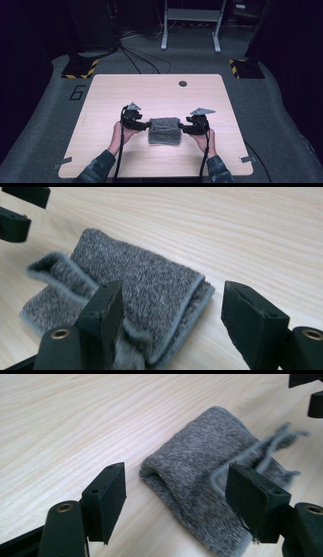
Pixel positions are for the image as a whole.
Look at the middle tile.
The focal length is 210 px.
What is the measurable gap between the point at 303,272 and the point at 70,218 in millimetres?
308

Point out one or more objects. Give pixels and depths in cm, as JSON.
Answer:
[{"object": "towel", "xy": [144, 286], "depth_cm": 17.7}]

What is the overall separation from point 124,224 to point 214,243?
12.5 cm

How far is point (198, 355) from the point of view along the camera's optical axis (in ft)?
0.553

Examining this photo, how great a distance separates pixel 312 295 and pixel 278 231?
84 mm

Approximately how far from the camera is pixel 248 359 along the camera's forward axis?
0.259 ft

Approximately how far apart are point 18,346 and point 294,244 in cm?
30.2

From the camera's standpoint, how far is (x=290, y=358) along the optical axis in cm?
6.7

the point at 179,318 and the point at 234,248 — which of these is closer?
the point at 179,318

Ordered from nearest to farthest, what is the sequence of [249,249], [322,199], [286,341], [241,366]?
[286,341] → [241,366] → [249,249] → [322,199]

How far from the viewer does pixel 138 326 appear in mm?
167

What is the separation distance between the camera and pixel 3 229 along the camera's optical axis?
150 millimetres

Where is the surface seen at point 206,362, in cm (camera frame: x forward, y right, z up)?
(16.5, 3.6, -6.8)

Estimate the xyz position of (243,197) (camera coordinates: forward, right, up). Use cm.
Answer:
(27.8, 10.9, 10.9)

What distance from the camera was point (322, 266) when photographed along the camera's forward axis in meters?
0.202

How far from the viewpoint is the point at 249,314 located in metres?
0.079

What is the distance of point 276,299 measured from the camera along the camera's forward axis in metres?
0.188

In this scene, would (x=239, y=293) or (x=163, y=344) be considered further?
(x=163, y=344)
